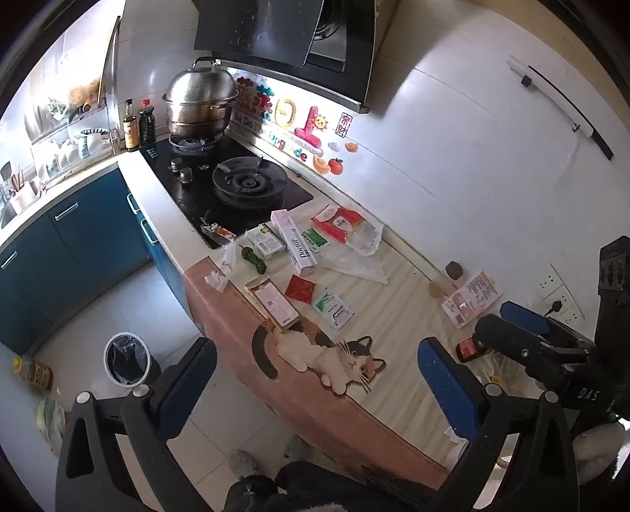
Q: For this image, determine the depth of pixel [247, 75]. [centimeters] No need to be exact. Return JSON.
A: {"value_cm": 74}
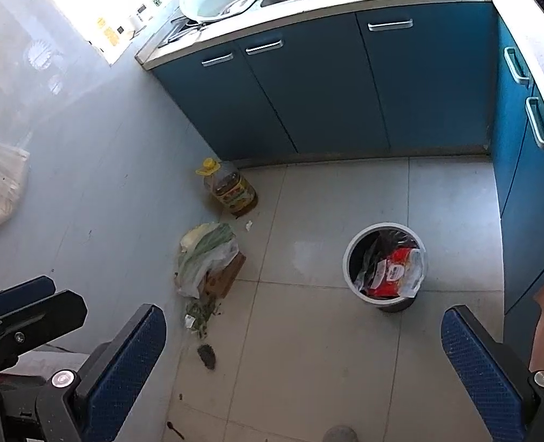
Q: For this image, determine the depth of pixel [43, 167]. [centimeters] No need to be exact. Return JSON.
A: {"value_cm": 79}
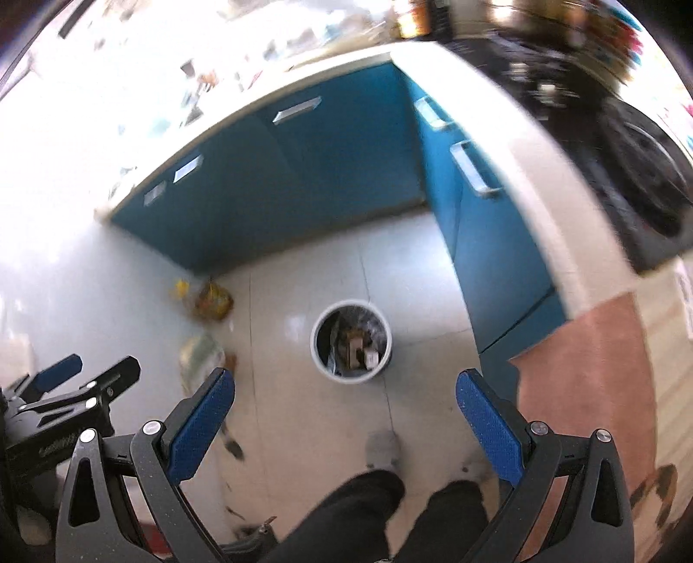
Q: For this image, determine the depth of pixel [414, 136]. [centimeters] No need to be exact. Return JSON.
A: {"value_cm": 74}
